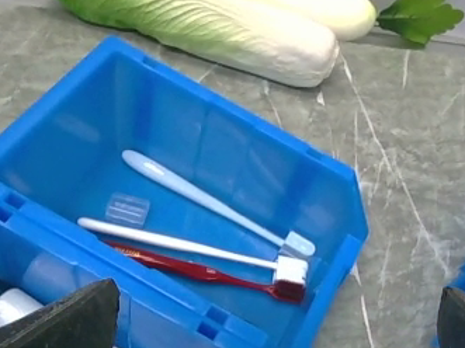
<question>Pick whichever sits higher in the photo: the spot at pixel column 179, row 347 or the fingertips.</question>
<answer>The fingertips.</answer>
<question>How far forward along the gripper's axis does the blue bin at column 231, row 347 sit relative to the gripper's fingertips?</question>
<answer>6.5 centimeters.</answer>
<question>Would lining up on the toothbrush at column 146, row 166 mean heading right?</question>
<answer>No.</answer>
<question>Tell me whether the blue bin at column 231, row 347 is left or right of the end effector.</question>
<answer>Left.</answer>
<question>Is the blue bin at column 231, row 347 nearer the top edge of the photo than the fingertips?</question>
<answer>No.</answer>
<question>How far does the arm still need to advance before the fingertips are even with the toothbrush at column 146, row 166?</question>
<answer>25.7 centimeters.</answer>
